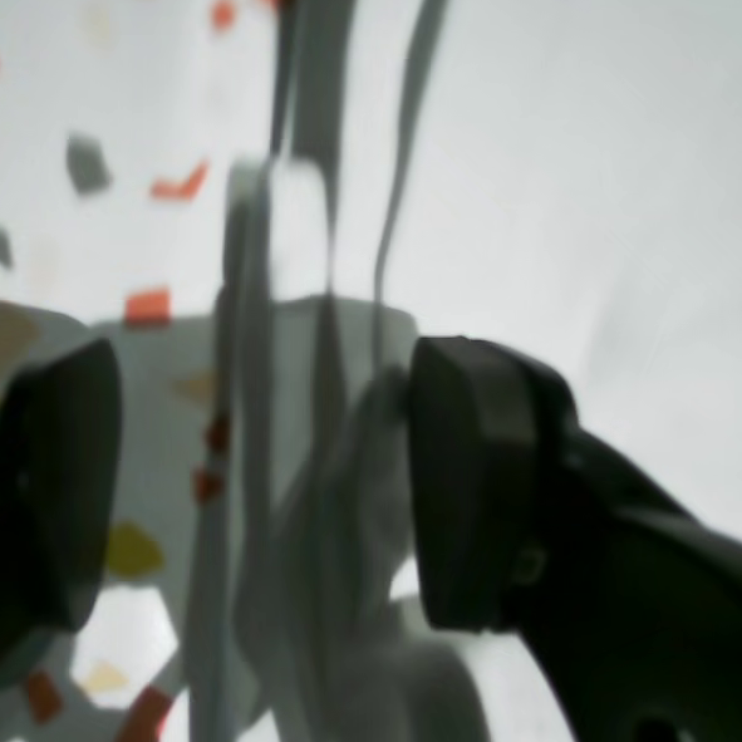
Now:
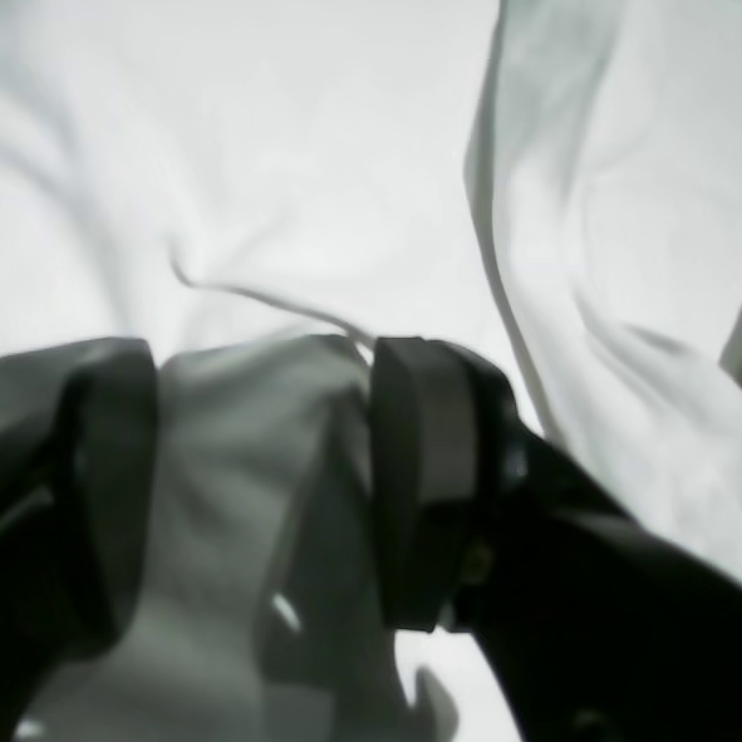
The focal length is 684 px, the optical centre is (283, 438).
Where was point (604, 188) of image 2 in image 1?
out of view
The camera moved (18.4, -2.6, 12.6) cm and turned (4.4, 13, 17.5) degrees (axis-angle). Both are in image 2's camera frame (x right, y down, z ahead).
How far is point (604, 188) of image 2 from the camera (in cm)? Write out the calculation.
In image 1: out of view, so can't triangulate
Depth: about 18.7 cm
